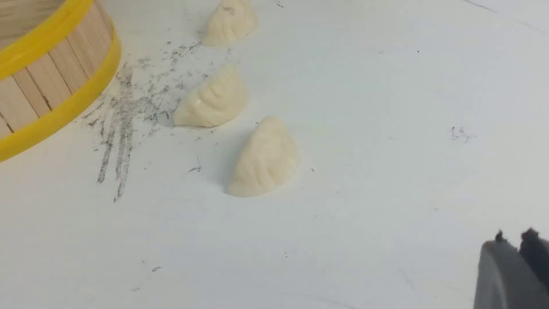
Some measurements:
For the spot at pixel [442, 171] versus the spot at pixel [5, 157], closer to the camera is the spot at pixel [442, 171].
For the spot at pixel [463, 299] versus the spot at pixel [448, 155], closer to the camera is the spot at pixel [463, 299].
For the spot at pixel [69, 176] versus the spot at pixel [320, 270], closer to the camera is the spot at pixel [320, 270].
Going straight from the spot at pixel [5, 157] to the spot at pixel [463, 299] covers 30.6 centimetres.
The spot at pixel [409, 300] appears at a camera distance of 23.8 centimetres.
The distance of the spot at pixel [69, 176] from the spot at pixel [442, 171] is about 23.2 centimetres.
